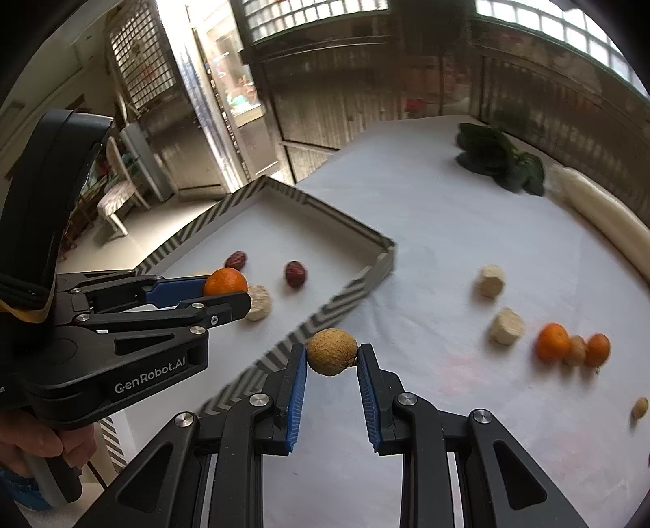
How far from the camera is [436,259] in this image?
0.751 ft

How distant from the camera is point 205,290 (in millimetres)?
157

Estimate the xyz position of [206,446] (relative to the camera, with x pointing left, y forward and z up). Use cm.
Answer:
(3.9, 6.3, -5.1)

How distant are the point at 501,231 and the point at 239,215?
1.109 feet

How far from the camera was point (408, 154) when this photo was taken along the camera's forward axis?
36.0 centimetres

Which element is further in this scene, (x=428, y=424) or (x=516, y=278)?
(x=516, y=278)

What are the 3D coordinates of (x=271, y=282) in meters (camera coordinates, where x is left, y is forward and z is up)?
(0.055, 0.243, 0.005)

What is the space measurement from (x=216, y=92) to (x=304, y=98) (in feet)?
3.54

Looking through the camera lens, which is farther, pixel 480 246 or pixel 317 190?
pixel 317 190

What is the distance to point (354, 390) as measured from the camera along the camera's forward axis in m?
0.17

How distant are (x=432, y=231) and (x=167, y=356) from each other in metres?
0.26

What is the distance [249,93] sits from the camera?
1.41 m

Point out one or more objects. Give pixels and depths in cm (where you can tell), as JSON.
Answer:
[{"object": "long white radish", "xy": [597, 215]}, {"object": "small tan fruit", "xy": [640, 407]}, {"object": "white tablecloth", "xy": [427, 228], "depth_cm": 25.6}]

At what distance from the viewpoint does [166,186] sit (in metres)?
2.08

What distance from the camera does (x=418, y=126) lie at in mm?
429

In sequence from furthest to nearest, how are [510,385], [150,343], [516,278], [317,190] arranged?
[317,190], [516,278], [510,385], [150,343]

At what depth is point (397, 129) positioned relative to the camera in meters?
0.43

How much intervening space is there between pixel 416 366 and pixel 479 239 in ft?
0.54
